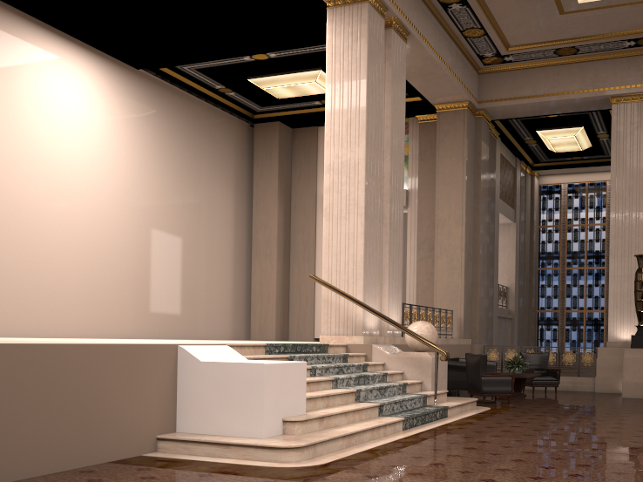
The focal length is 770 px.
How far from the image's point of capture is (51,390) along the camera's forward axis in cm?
574

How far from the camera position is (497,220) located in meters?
19.8

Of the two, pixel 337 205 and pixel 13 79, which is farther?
pixel 13 79

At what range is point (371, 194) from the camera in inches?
476

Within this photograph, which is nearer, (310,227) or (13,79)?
(13,79)

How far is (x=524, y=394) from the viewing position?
14414 millimetres

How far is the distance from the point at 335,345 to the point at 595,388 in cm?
731

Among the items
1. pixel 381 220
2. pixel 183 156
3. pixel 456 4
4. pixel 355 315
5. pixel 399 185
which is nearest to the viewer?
pixel 355 315

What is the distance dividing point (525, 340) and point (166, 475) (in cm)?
1886

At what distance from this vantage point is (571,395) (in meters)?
14.8

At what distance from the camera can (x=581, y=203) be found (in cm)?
2378

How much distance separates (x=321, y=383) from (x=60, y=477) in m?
3.73

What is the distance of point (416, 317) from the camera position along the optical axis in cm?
1443

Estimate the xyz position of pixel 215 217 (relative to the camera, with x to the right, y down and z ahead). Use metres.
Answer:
(-2.46, -0.53, 18.34)

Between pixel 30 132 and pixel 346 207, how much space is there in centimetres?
561

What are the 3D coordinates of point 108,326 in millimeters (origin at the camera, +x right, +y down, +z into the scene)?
(-4065, 1642, 14850)

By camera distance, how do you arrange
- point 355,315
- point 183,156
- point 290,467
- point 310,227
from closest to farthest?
point 290,467 < point 355,315 < point 183,156 < point 310,227

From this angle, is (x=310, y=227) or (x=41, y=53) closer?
(x=41, y=53)

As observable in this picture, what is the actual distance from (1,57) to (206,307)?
690 centimetres

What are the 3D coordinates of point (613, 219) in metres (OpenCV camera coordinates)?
(6.27, -0.48, 16.31)

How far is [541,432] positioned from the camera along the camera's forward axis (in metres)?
8.51

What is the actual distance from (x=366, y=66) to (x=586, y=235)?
13.9 meters

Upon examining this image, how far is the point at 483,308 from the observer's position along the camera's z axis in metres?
17.8
